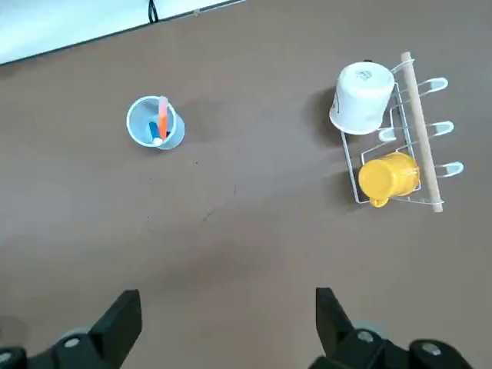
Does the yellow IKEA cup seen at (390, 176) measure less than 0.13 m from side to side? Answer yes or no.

yes

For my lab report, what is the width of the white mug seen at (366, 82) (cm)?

~8.6 cm

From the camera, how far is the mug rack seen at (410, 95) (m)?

~0.455 m

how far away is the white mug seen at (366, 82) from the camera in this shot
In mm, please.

~470 mm

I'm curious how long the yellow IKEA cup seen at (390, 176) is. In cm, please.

~9.4 cm

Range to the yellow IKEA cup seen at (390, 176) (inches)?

~18.1 in

